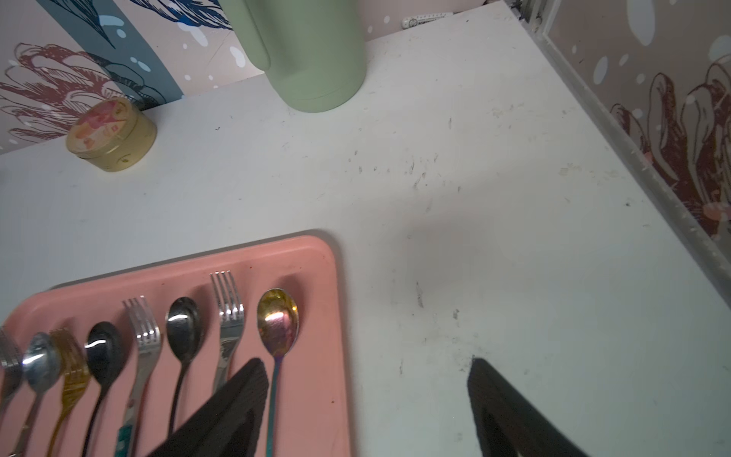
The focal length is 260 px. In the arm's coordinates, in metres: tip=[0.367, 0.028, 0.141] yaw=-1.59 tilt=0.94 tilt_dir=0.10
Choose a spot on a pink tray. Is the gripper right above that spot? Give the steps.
Pink tray: pixel (293, 264)
Where the gripper would land: (392, 368)
Offset right in the picture: about -0.097 m
Offset up in the picture: about 0.086 m
Picture right, in the arm's axes = (cos(yaw), sin(yaw)) = (cos(-1.59), sin(-1.59)) = (-0.019, -1.000)
Picture up, in the arm's axes = (-sin(yaw), cos(yaw)) = (1.000, -0.019)
Move = offset right * picture right + offset up * picture up = -0.097 * (-0.019, -1.000) + 0.086 * (1.000, -0.019) = (0.088, 0.095) m
Target = tip + move = (0.367, 0.028) + (0.088, 0.095) = (0.455, 0.123) m
Length of the move = sqrt(0.088^2 + 0.095^2) = 0.129 m
Lined up (within 0.02 m)? 0.129 >= 0.02, so no
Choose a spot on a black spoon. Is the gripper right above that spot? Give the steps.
Black spoon: pixel (105, 349)
Where the gripper would land: (392, 368)
Offset right in the picture: about -0.267 m
Offset up in the picture: about 0.011 m
Picture right, in the arm's axes = (cos(yaw), sin(yaw)) = (cos(-1.59), sin(-1.59)) = (-0.019, -1.000)
Picture up, in the arm's axes = (-sin(yaw), cos(yaw)) = (1.000, -0.019)
Move = offset right * picture right + offset up * picture up = -0.267 * (-0.019, -1.000) + 0.011 * (1.000, -0.019) = (0.016, 0.267) m
Target = tip + move = (0.367, 0.028) + (0.016, 0.267) = (0.383, 0.295) m
Length of the move = sqrt(0.016^2 + 0.267^2) = 0.267 m
Lined up (within 0.02 m)? 0.267 >= 0.02, so no
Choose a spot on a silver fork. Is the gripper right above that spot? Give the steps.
Silver fork: pixel (143, 322)
Where the gripper would land: (392, 368)
Offset right in the picture: about -0.251 m
Offset up in the picture: about 0.034 m
Picture right, in the arm's axes = (cos(yaw), sin(yaw)) = (cos(-1.59), sin(-1.59)) = (-0.019, -1.000)
Picture up, in the arm's axes = (-sin(yaw), cos(yaw)) = (1.000, -0.019)
Move = offset right * picture right + offset up * picture up = -0.251 * (-0.019, -1.000) + 0.034 * (1.000, -0.019) = (0.039, 0.250) m
Target = tip + move = (0.367, 0.028) + (0.039, 0.250) = (0.406, 0.278) m
Length of the move = sqrt(0.039^2 + 0.250^2) = 0.253 m
Lined up (within 0.02 m)? 0.253 >= 0.02, so no
